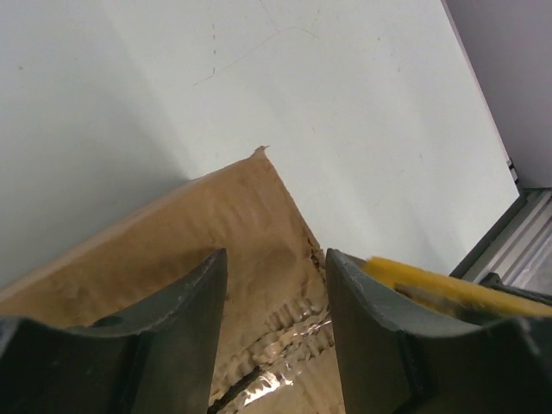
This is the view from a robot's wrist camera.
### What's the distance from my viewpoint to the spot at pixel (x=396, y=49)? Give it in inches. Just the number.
17.7

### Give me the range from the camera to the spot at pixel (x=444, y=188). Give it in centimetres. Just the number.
48.9

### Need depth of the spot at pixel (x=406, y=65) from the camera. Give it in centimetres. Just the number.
45.8

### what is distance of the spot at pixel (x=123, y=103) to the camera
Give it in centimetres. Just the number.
31.0

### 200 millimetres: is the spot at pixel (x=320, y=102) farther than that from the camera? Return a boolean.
True

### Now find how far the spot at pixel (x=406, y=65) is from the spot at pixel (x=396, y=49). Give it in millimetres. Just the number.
26

